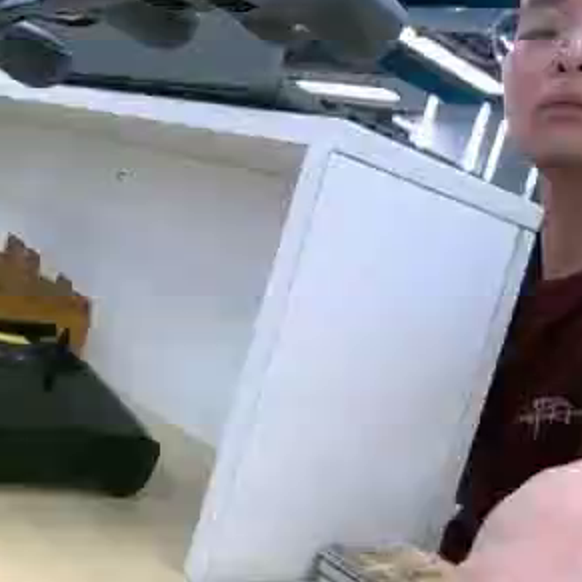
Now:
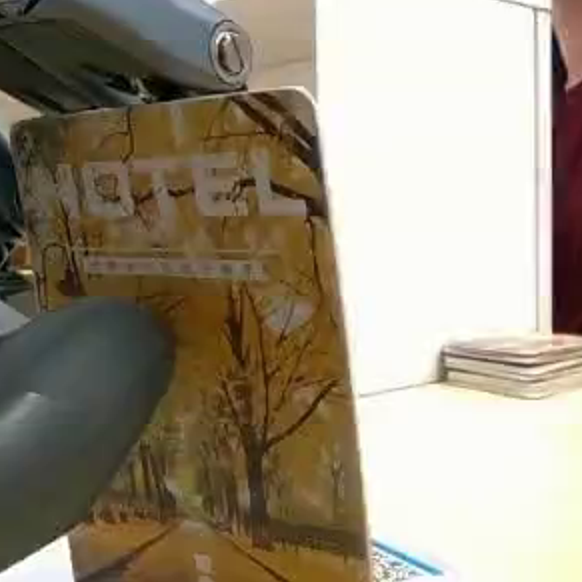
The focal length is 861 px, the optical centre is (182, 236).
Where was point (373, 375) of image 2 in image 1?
[233, 565]
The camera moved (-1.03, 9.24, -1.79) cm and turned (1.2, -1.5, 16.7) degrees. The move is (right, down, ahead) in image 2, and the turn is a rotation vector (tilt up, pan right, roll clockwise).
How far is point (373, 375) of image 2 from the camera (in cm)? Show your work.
Same point in image 1: (233, 565)
Lens distortion: small
Without the rotation = (233, 565) rotated by (-1.2, 1.5, -16.7) degrees = (352, 554)
Disparity in y = 554 - 375 = 179 px
Pixels from centre = 554 - 236 = 318 px
Depth = (focal length · move down - pixels from centre · move ahead) / disparity = (861 · 9.24 - 318 · (-1.79)) / 179 = (7955.64 - (-569.22)) / 179 = 8524.86 / 179 = 47.6 cm
